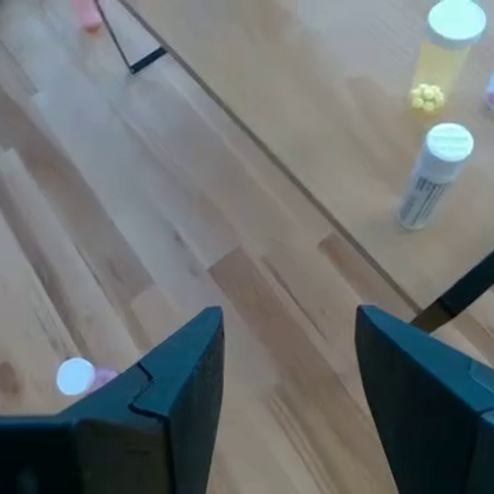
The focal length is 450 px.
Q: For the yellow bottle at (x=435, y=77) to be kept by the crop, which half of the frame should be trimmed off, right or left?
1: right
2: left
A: 2
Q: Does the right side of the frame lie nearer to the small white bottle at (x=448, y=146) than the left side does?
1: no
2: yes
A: 2
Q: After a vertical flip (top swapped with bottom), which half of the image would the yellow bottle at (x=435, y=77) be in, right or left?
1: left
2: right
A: 2
